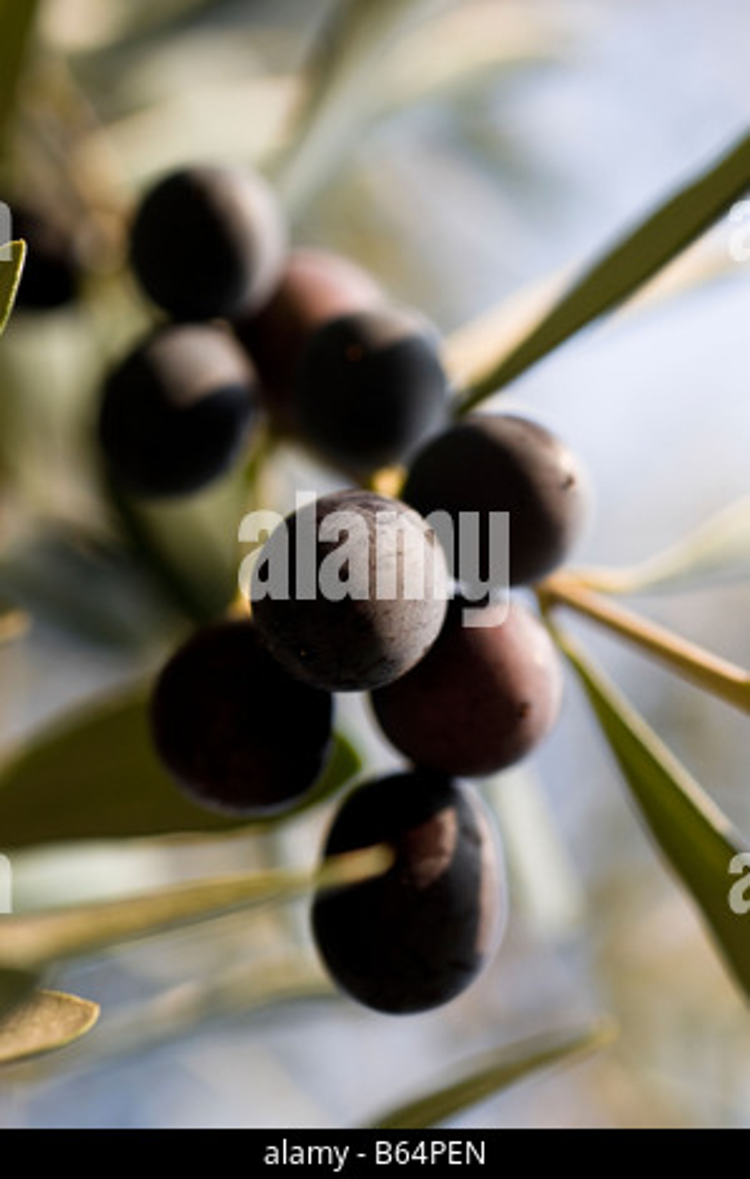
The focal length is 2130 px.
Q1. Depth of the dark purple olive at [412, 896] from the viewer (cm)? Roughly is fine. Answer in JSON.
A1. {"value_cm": 17}

